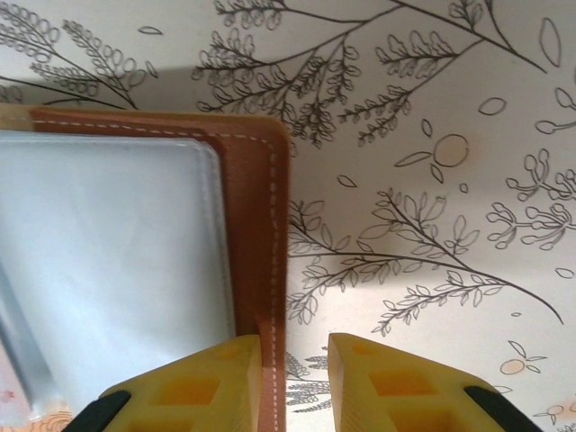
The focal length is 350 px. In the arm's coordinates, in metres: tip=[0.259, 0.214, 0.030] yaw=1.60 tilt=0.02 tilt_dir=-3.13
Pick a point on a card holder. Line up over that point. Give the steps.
Card holder: at (248, 146)
Going straight down, the gripper lands at: (293, 302)
Offset right in the picture ≈ -0.009 m
Offset up in the picture ≈ 0.053 m
Picture right, in the arm's axes = (cos(yaw), sin(yaw)) = (cos(1.60), sin(1.60)) = (-0.029, 1.000)
Picture up, in the arm's axes = (-sin(yaw), cos(yaw)) = (-1.000, -0.029)
Move = offset right × picture right + offset up × picture up = -0.009 × (-0.029, 1.000) + 0.053 × (-1.000, -0.029) = (-0.053, -0.011) m
New position = tip + move = (0.259, 0.214) + (-0.053, -0.011) = (0.206, 0.203) m
Distance to move = √((-0.053)² + (-0.011)²) = 0.054 m
Already lined up (within 0.02 m)? 0.054 ≥ 0.02, so no
